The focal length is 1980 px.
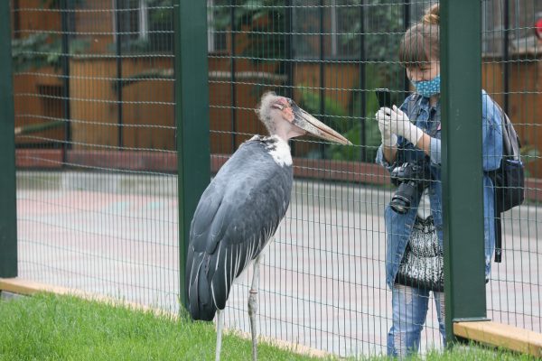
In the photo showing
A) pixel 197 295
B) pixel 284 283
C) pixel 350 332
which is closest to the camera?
pixel 197 295

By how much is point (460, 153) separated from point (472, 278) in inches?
25.0

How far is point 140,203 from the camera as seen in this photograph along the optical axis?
27368 millimetres

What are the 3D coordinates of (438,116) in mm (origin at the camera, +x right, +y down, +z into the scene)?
(887, -337, 10493)

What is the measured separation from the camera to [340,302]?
15773 millimetres

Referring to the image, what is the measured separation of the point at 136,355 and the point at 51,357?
0.62m

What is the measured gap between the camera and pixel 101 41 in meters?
28.0

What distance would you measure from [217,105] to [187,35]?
1855 millimetres

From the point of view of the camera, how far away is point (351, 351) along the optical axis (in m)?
11.3

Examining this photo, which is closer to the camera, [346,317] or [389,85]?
[346,317]

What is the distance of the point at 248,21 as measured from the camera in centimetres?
1467

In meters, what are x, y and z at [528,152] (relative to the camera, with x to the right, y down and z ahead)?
(2.71, -0.29, 20.84)

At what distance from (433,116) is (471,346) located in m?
1.37

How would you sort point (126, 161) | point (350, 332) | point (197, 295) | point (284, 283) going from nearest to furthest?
point (197, 295) → point (350, 332) → point (284, 283) → point (126, 161)

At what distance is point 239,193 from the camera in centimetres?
998

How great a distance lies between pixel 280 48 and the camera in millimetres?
12804

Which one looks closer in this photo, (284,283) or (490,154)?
(490,154)

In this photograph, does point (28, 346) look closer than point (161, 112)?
Yes

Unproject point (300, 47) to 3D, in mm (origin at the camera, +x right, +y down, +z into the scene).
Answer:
(359, -1631, 24264)

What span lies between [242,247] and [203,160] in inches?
102

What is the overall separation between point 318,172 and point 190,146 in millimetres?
1023

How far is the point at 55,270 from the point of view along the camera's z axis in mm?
18205

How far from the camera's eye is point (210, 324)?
39.9 ft
